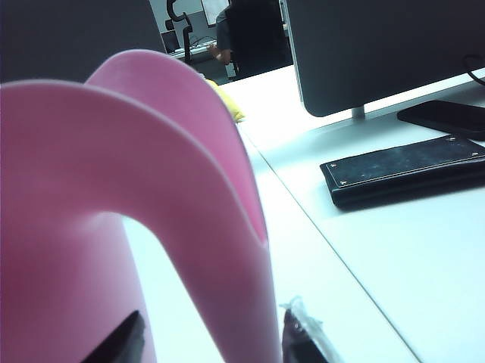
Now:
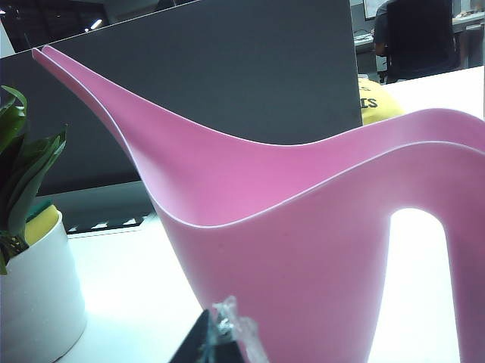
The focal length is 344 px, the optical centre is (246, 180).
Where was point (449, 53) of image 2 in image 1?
[285, 53]
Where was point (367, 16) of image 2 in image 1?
[209, 23]
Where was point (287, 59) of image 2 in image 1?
[84, 51]
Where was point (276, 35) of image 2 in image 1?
[64, 23]
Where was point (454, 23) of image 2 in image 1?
[284, 28]
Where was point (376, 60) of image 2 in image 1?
[225, 67]
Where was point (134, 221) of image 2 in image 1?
out of view
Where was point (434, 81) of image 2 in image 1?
[267, 77]
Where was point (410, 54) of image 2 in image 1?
[253, 57]
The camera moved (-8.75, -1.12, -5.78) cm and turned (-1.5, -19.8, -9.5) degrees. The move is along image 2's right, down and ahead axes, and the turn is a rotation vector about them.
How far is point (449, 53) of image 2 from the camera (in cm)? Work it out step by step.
In image 1: (285, 53)
Lens distortion: small
With the camera's turn undone = (285, 53) rotated by (1.5, 19.8, 9.5) degrees = (442, 47)
Disparity in x = 442 − 449 = -7 px, too small to triangulate
Estimated depth ≈ 268.1 cm
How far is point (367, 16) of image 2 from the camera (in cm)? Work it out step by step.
In image 1: (209, 23)
Lens distortion: small
With the camera's turn undone = (209, 23) rotated by (1.5, 19.8, 9.5) degrees = (358, 12)
Disparity in x = 358 − 367 = -9 px, too small to triangulate
Estimated depth ≈ 312.1 cm
